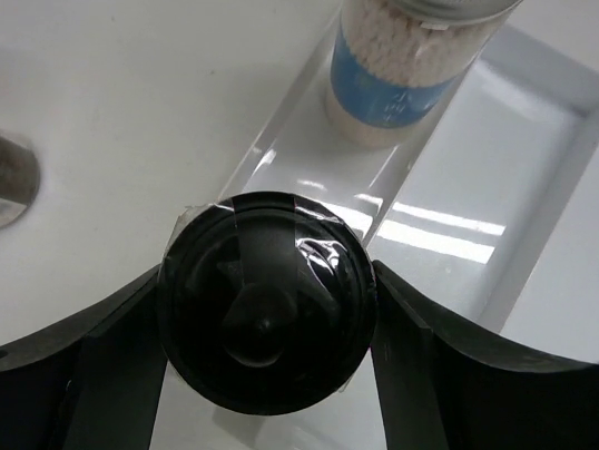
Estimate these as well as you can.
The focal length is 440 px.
Prompt: Camera distance of point (x=185, y=148)? Use m. Digits only.
Response: 0.270

Prompt: Is it point (x=400, y=350) or point (x=166, y=218) that's closer to the camera?
Response: point (x=400, y=350)

Prompt: I'm trying to figure out if point (x=20, y=182) or point (x=65, y=0) is closer to the camera. Which?
Response: point (x=20, y=182)

Prompt: How far from the camera would you say point (x=113, y=195) is? Use m. Digits only.
Response: 0.265

Prompt: Could you estimate how far point (x=472, y=103) is from the camera? Use m. Digits only.
Response: 0.273

